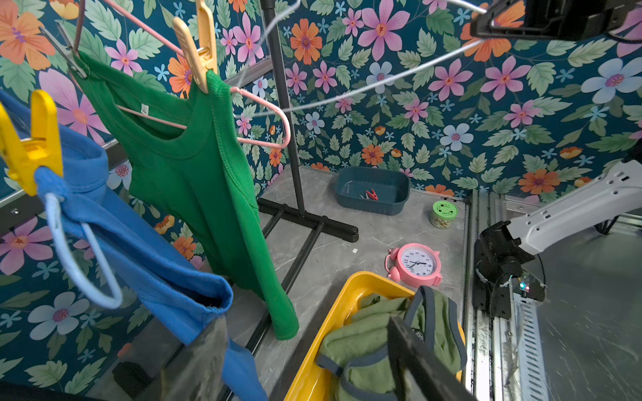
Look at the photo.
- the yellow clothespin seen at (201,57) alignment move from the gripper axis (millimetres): left by 89; up by 104
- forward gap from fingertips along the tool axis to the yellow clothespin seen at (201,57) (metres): 0.153
